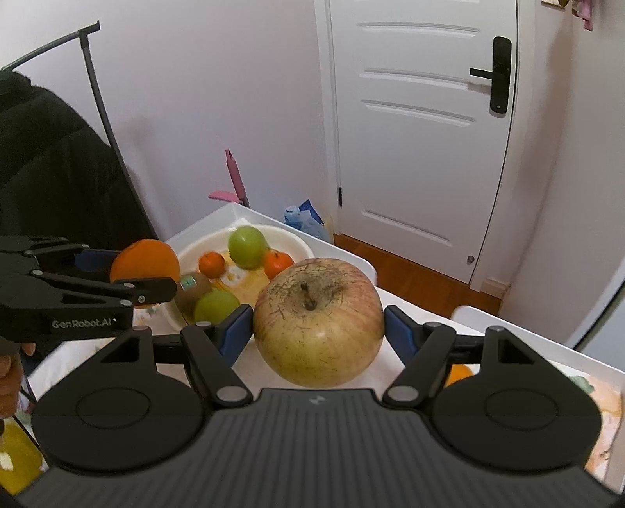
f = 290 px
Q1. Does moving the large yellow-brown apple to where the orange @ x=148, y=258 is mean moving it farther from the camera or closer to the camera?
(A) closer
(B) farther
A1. (B)

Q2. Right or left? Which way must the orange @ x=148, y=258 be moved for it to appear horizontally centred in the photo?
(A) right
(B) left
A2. (A)

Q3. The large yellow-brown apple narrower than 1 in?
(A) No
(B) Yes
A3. (A)

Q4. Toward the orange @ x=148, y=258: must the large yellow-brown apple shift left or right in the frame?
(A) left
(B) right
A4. (A)

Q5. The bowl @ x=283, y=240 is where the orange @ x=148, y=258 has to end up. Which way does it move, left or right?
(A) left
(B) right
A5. (B)

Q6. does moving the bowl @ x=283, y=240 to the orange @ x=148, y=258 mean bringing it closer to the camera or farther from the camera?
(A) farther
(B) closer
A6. (B)

